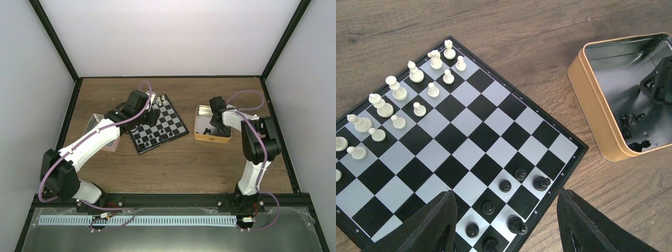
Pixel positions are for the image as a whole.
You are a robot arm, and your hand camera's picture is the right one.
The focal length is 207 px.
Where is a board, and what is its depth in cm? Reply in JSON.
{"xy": [483, 137], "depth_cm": 28.6}
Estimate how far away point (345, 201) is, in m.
0.237
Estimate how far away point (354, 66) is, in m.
0.311
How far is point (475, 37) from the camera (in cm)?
36.1
